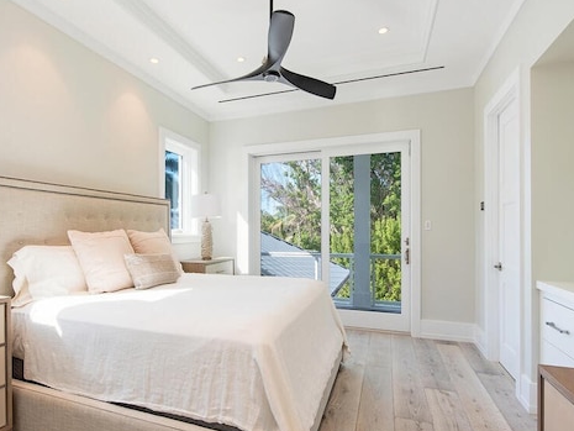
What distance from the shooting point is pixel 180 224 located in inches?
166

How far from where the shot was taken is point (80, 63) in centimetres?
271

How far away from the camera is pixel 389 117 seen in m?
3.98

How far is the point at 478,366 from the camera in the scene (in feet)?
9.69

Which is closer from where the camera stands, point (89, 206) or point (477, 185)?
point (89, 206)

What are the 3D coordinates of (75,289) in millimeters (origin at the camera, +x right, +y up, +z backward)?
(-1402, -493, -2086)

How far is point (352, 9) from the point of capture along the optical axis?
273 cm

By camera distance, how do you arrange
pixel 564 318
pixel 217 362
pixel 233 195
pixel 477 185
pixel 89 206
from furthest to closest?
pixel 233 195 → pixel 477 185 → pixel 89 206 → pixel 564 318 → pixel 217 362

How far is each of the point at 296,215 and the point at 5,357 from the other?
10.8 ft

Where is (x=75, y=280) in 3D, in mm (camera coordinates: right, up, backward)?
(-1407, -437, -2096)

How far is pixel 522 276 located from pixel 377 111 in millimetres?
2367

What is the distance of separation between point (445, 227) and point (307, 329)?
8.09 ft

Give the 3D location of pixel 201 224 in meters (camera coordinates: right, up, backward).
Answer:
(-1.15, -0.12, -4.35)

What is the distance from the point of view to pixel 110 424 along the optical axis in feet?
4.65

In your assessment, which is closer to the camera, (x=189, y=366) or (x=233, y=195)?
(x=189, y=366)

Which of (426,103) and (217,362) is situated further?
(426,103)

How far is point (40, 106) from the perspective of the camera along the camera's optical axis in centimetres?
236

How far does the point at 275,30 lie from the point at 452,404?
2647mm

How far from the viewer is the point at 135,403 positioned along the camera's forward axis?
56.1 inches

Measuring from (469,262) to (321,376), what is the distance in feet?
8.23

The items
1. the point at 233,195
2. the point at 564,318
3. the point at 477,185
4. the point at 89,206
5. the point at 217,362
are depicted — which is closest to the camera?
the point at 217,362

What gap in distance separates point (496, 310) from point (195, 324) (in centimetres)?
284

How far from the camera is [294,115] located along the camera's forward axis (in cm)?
432
